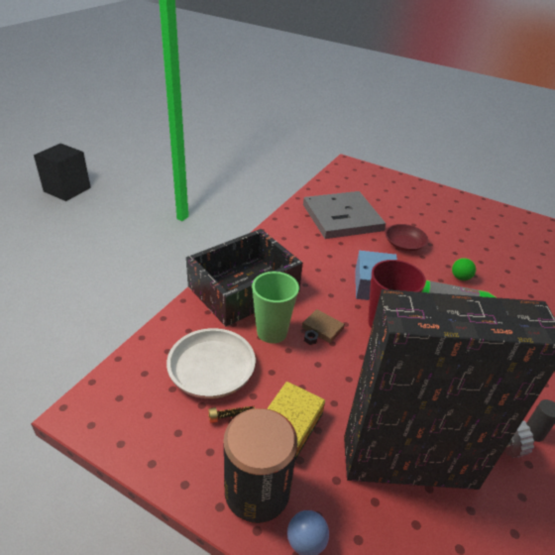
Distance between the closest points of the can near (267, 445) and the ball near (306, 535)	17 mm
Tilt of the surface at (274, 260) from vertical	0 deg
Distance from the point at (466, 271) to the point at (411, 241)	136 mm
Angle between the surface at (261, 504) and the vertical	0 deg
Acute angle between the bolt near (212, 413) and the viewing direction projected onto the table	76 deg
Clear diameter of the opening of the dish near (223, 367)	111 mm
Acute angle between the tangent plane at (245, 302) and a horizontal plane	90 deg
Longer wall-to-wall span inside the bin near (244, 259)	129 mm
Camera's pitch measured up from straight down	50 deg
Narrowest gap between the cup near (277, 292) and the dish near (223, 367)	28 mm
